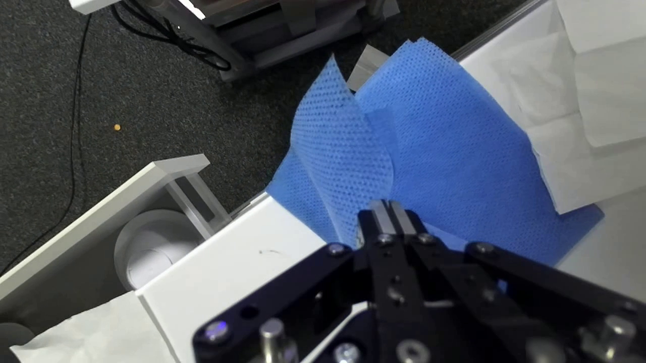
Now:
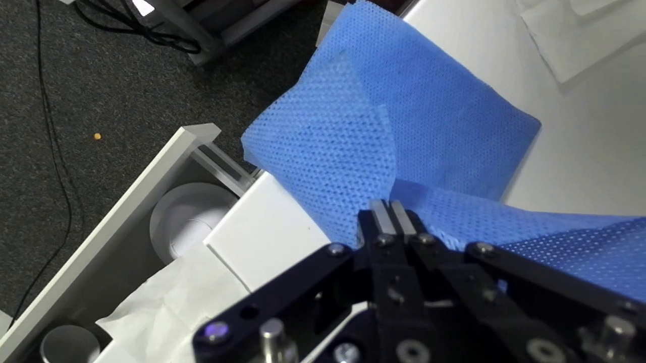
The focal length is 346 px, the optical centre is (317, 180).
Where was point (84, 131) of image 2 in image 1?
[106, 120]
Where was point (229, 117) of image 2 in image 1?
[245, 136]
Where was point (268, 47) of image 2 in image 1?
[299, 77]
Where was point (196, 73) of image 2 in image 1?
[223, 88]
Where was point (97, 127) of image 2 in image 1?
[119, 118]
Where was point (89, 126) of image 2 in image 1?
[112, 116]
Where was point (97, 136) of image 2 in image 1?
[116, 127]
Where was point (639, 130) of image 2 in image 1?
[644, 283]
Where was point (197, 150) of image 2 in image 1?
[173, 183]
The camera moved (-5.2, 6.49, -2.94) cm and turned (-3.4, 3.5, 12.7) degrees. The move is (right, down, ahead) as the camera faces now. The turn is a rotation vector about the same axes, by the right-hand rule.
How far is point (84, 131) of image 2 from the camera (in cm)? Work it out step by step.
In image 1: (106, 120)
Lens distortion: small
Corrected for the turn = (106, 120) rotated by (3.4, -3.5, -12.7) degrees = (63, 149)
Disparity in x = 63 - 84 = -21 px
Pixels from centre = 63 - 317 = -254 px
Depth = (focal length * move right - pixels from centre * move ahead) / disparity = (346 * (-5.2) - (-254) * (-2.94)) / (-21) = (-1799.2 - 746.76) / (-21) = -2545.96 / (-21) = 121.2 cm
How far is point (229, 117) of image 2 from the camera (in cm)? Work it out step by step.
In image 1: (245, 136)
Lens distortion: small
Corrected for the turn = (245, 136) rotated by (3.4, -3.5, -12.7) degrees = (212, 134)
Disparity in x = 212 - 229 = -17 px
Pixels from centre = 212 - 317 = -105 px
Depth = (focal length * move right - pixels from centre * move ahead) / disparity = (346 * (-5.2) - (-105) * (-2.94)) / (-17) = (-1799.2 - 308.7) / (-17) = -2107.9 / (-17) = 124.0 cm
